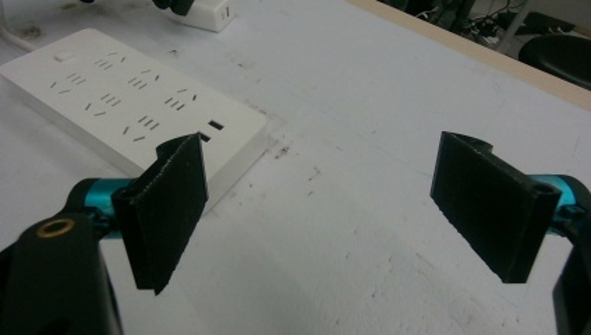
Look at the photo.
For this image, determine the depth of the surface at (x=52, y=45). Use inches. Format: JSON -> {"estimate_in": 10.5}
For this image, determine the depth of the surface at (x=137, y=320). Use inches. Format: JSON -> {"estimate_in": 6.6}
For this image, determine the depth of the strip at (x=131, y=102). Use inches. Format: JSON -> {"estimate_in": 9.0}
